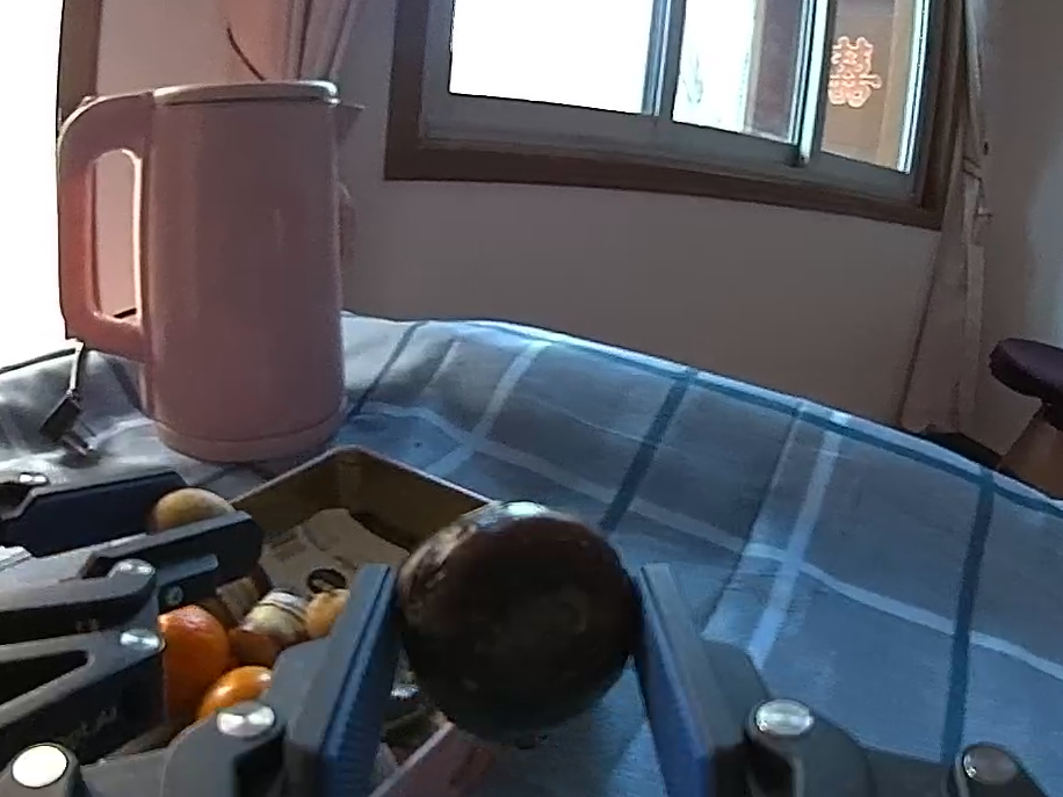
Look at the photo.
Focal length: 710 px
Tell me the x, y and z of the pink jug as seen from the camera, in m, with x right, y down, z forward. (-0.162, -0.044, 0.403)
